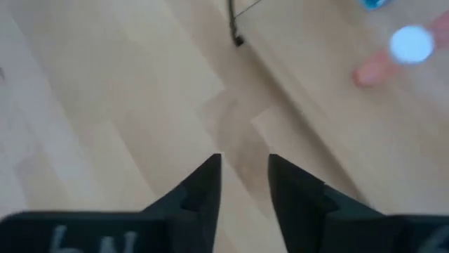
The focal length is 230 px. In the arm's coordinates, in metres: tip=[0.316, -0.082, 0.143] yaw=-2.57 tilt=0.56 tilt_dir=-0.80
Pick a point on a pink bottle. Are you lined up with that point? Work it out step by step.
Pink bottle: pixel (417, 39)
Where the gripper would land: (249, 166)
Offset right in the picture: about 0.117 m
Offset up in the picture: about 0.084 m
Picture right, in the arm's axes = (cos(yaw), sin(yaw)) = (cos(-2.57), sin(-2.57)) = (-0.841, -0.541)
Picture up, in the arm's axes = (-sin(yaw), cos(yaw)) = (0.541, -0.841)
Move = offset right * picture right + offset up * picture up = 0.117 * (-0.841, -0.541) + 0.084 * (0.541, -0.841) = (-0.053, -0.134) m
Goal = tip + move = (0.316, -0.082) + (-0.053, -0.134) = (0.263, -0.216) m
Length of the move = sqrt((-0.053)^2 + (-0.134)^2) = 0.144 m
Lined up (within 0.02 m)? 0.144 >= 0.02, so no
